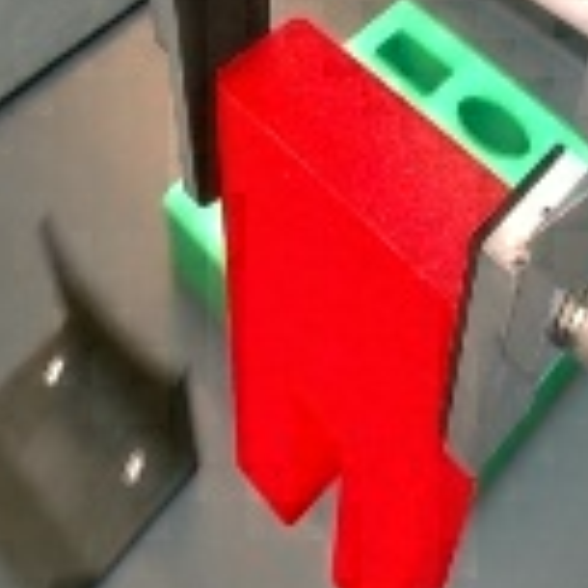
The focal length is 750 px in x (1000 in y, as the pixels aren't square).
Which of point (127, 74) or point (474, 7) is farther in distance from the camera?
point (474, 7)

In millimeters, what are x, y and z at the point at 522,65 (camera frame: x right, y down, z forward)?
(186, -138, 628)

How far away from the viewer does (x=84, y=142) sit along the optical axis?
1.895 feet

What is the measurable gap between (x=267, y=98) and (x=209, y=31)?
0.015m

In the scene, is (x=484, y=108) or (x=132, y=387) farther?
(x=484, y=108)

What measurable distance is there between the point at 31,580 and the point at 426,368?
303 millimetres

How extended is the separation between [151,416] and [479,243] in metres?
0.354

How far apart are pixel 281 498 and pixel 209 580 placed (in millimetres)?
220

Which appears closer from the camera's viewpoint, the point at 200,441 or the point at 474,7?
the point at 200,441

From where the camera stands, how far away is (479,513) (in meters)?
0.431

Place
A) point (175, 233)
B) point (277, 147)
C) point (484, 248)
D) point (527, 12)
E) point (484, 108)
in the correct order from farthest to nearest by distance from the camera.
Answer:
1. point (527, 12)
2. point (484, 108)
3. point (175, 233)
4. point (277, 147)
5. point (484, 248)

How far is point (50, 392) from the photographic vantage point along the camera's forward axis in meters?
0.462

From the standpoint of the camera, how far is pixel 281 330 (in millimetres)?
167

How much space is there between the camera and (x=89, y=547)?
0.412 m

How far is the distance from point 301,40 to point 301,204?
0.097 feet

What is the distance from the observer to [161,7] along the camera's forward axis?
14.7cm

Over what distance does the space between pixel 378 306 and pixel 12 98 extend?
53.0 centimetres

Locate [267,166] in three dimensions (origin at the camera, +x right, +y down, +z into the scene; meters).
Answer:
(-0.005, -0.018, 0.149)

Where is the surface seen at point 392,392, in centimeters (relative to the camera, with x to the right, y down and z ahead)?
(1.9, 1.4, 14.3)

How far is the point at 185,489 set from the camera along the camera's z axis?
43.8 cm

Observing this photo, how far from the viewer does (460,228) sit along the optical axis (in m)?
0.130

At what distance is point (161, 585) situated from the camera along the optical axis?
409 mm

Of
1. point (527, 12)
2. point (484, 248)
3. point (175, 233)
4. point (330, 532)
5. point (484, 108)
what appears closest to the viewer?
point (484, 248)
